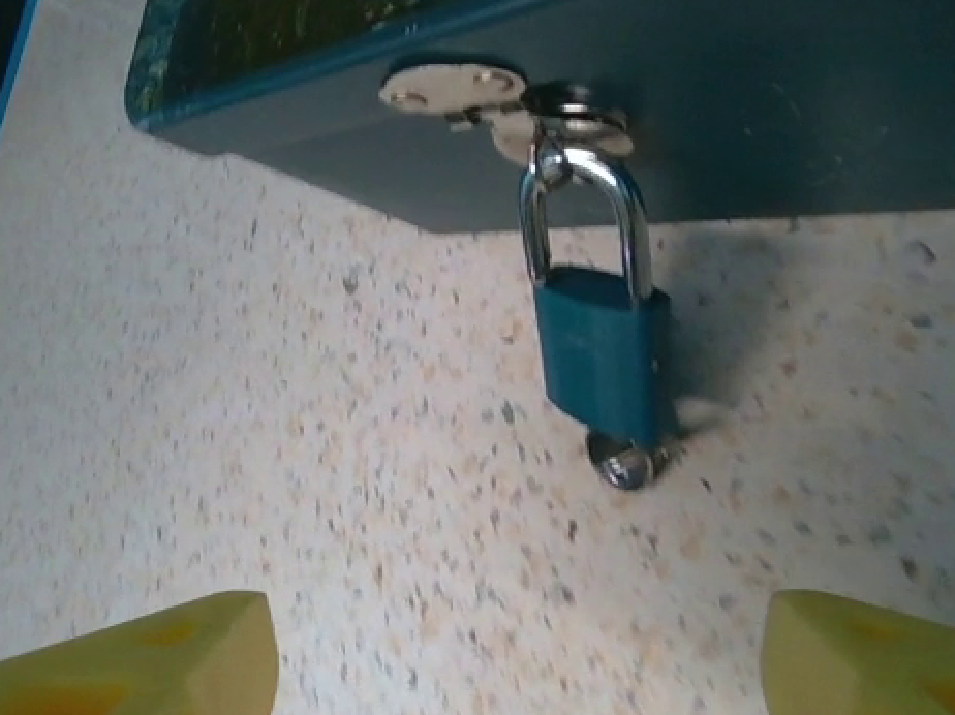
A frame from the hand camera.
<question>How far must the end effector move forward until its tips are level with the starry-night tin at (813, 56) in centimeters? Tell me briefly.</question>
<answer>Something like 2.1cm.</answer>
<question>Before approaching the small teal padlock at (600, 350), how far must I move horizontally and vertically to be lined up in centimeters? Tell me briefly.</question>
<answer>Move 1.3cm right and 1.3cm up to align with the small teal padlock at (600, 350).</answer>
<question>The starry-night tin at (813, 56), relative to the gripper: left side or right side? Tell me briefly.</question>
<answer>Right for the starry-night tin at (813, 56).</answer>
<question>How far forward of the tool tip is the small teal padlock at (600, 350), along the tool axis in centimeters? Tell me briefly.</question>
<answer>Around 4.5cm forward.</answer>
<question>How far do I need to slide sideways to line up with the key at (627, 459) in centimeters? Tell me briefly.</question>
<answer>2.0cm right to line up with the key at (627, 459).</answer>
